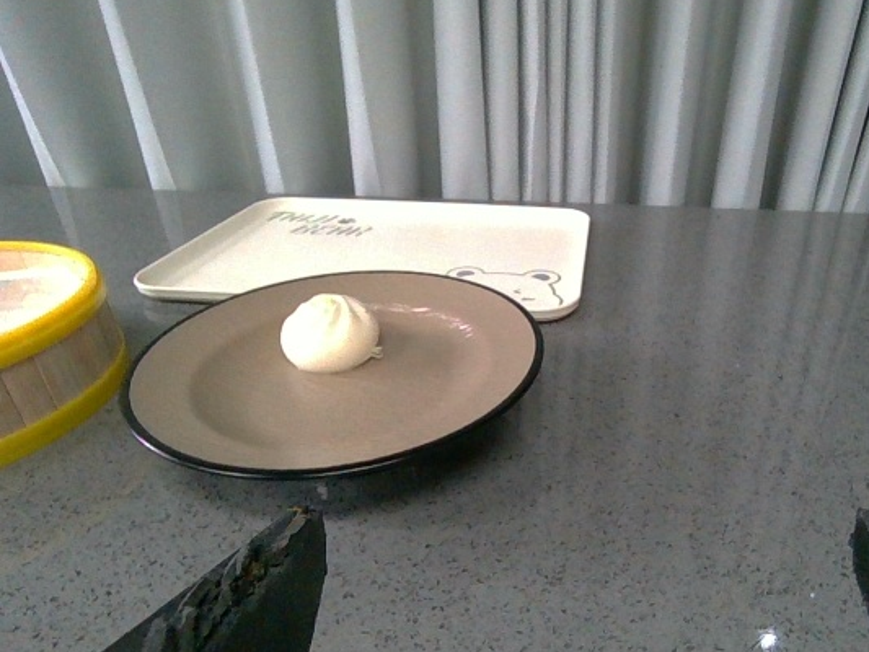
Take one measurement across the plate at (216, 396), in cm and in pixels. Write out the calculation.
Physical size ~ 21.4 cm
Edges: (123, 391), (541, 358)
Size in pixels = sqrt((541 - 123)**2 + (391 - 358)**2) = 419 px
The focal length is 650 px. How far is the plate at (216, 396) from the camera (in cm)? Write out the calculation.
Depth = focal length * physical size / size in pixels = 650 * 21.4 / 419 = 33.2 cm
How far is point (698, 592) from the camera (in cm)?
27.6
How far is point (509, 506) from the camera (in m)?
0.32
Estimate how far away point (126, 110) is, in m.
0.83
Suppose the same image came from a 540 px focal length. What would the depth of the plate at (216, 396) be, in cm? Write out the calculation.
Depth = focal length * physical size / size in pixels = 540 * 21.4 / 419 = 27.6 cm
